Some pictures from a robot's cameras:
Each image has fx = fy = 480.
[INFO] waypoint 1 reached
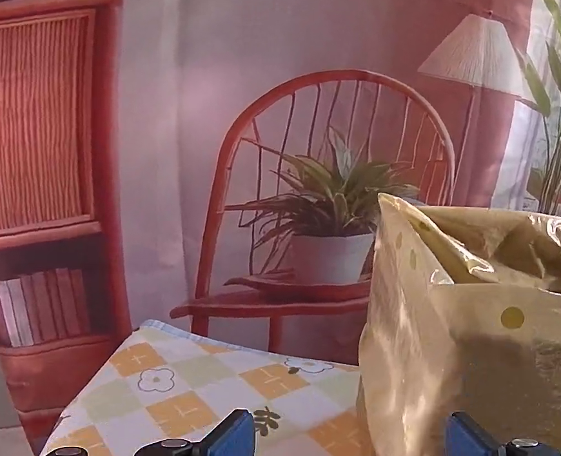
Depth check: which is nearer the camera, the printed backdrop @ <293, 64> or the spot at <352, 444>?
The spot at <352, 444>
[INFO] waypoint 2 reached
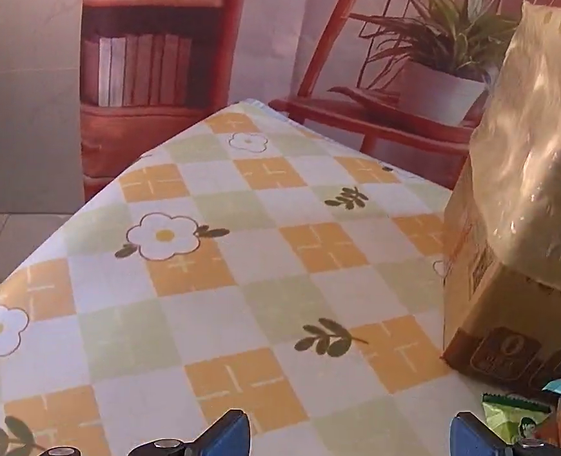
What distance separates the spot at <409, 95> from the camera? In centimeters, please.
68.6 cm
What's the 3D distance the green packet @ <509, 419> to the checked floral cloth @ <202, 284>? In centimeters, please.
21.4 cm
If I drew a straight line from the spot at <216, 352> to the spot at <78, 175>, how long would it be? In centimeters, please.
92.4 cm
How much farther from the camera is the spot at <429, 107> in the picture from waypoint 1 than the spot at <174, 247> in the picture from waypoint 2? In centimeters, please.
35.9 cm
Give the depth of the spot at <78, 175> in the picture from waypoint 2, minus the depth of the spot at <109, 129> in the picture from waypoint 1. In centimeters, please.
51.5 cm
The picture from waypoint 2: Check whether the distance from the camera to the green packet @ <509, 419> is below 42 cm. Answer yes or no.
Yes
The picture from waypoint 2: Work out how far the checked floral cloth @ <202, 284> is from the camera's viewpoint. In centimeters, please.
31.8 cm
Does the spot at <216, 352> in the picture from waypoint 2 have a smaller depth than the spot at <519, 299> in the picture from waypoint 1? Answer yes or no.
No
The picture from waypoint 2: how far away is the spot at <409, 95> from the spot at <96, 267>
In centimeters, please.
53.5 cm
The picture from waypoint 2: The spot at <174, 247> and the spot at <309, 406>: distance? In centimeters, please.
15.3 cm
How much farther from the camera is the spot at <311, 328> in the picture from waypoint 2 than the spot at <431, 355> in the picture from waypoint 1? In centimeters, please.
9.0 cm
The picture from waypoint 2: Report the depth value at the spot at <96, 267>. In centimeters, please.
31.6 cm
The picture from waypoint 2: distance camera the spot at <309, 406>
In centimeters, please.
25.5 cm
